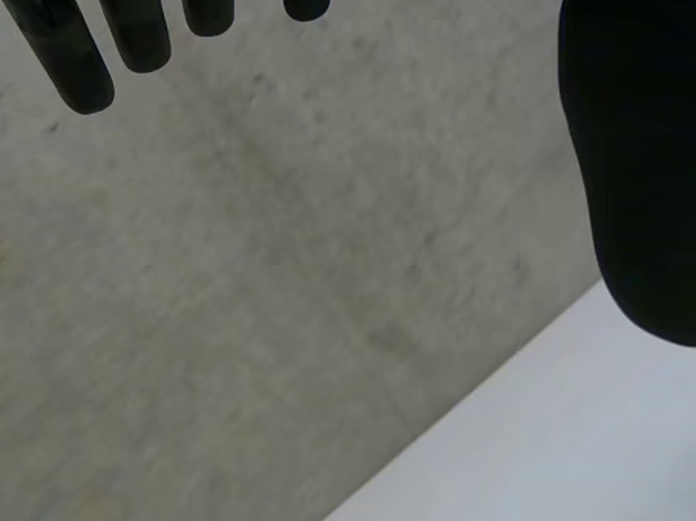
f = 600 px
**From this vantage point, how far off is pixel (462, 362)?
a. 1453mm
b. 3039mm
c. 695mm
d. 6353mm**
c

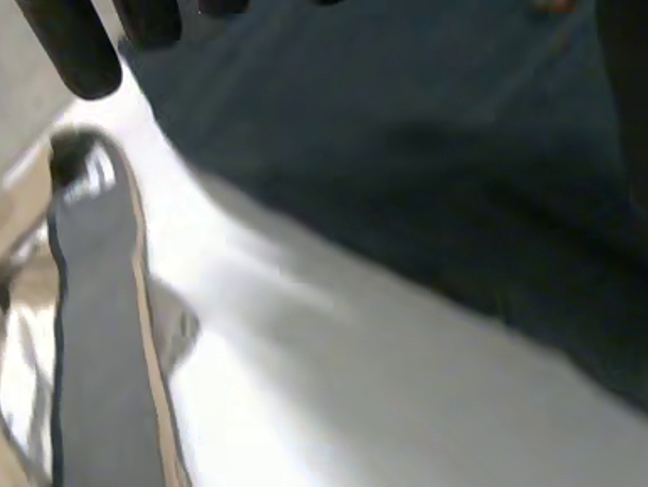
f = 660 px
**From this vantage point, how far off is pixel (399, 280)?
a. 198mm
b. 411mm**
a

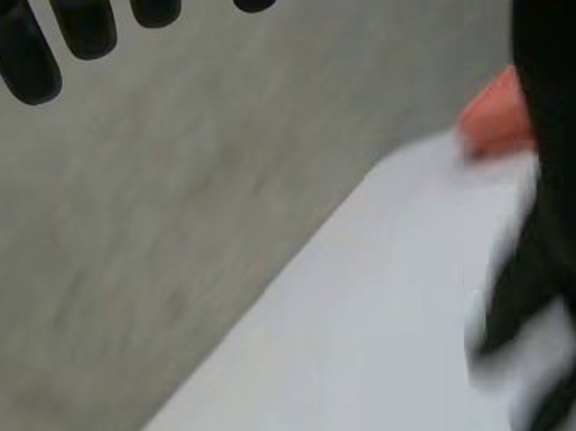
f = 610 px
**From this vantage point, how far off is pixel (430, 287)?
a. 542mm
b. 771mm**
a

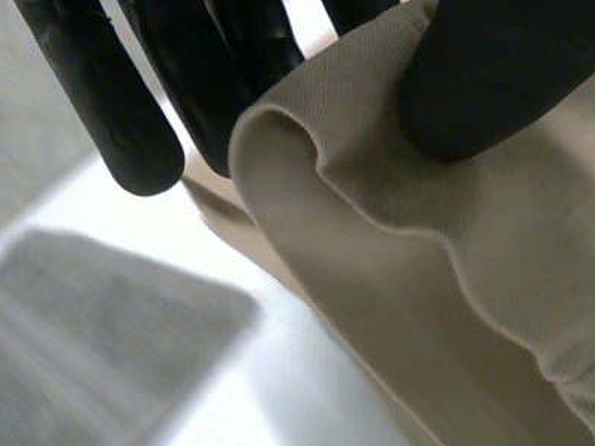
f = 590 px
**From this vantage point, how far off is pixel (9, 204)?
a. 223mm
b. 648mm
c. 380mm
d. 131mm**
b

